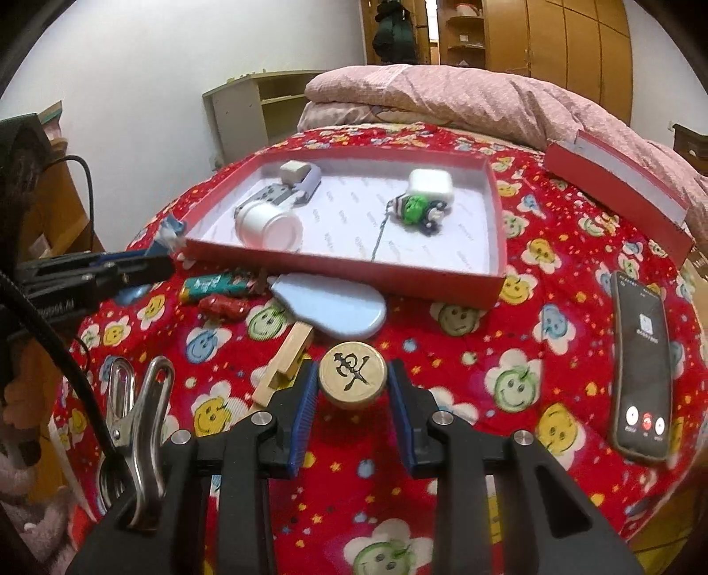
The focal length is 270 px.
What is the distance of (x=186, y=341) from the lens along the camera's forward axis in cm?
17.4

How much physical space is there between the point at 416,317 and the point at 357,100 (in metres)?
0.797

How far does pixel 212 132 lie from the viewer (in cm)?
121.3

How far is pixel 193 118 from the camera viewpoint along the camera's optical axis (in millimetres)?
1059

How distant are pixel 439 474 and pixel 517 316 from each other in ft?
0.423

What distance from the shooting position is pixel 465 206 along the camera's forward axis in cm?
23.1

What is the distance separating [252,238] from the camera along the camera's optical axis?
0.611ft

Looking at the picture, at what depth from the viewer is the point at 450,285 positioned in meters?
0.151

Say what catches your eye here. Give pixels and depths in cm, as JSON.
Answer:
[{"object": "round wooden chess disc", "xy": [353, 373], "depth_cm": 11.3}, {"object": "red cardboard tray", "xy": [345, 270], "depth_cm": 16.8}]

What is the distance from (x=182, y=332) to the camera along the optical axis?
18.0 centimetres

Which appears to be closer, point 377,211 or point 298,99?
point 377,211

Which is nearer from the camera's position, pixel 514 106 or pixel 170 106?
pixel 514 106

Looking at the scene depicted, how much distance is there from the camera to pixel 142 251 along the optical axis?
5.87 inches

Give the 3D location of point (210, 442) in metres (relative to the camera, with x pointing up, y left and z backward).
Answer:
(-0.044, 0.044, -0.066)

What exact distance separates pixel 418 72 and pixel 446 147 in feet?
1.636

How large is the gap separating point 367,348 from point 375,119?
78.9 cm

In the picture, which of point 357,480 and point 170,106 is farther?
point 170,106

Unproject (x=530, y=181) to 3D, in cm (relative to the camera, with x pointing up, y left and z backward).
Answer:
(15.6, -23.7, -28.6)
